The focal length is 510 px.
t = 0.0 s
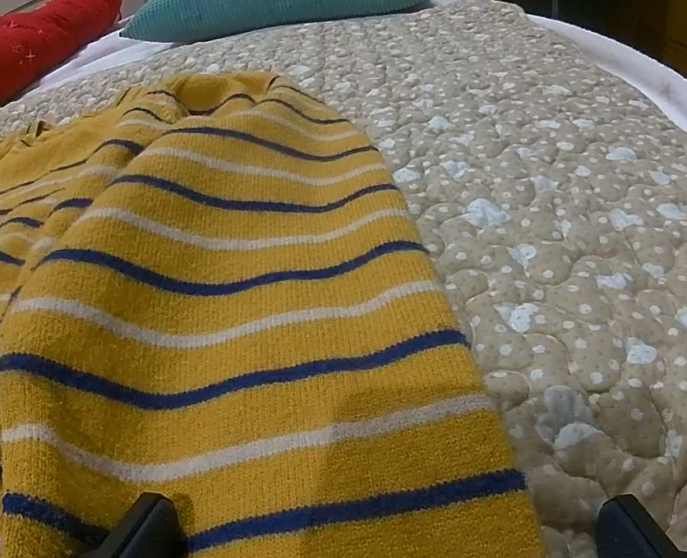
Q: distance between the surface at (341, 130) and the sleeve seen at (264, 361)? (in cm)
15.8

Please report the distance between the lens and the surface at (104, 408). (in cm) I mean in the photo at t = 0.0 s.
11.4

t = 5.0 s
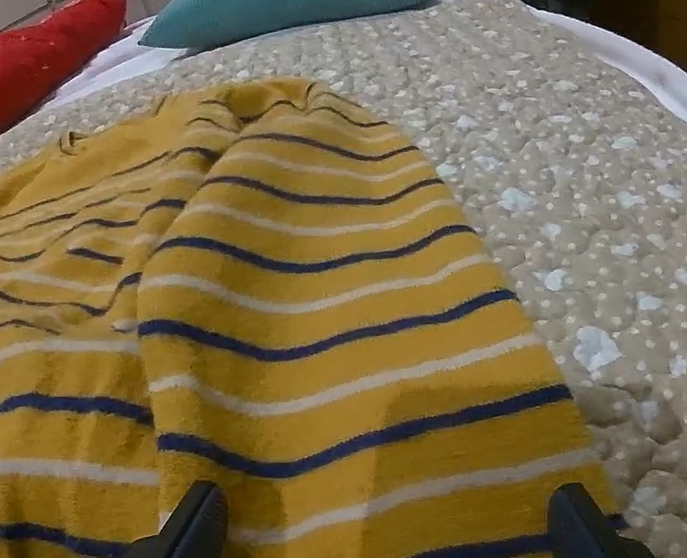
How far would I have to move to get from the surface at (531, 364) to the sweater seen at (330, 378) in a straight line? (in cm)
6.1

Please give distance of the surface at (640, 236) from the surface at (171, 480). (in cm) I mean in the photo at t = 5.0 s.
19.8

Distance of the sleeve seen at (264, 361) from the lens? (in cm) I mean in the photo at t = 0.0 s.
13.0

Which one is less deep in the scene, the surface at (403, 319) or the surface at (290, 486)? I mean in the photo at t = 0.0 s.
surface at (290, 486)

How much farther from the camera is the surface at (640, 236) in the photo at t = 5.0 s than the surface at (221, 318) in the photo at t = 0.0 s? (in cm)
4.4

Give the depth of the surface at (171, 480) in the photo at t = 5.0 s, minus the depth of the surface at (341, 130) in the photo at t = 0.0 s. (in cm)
-13.8

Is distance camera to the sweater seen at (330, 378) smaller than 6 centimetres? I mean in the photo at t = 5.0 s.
no

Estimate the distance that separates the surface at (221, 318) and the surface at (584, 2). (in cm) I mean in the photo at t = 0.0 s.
323.2

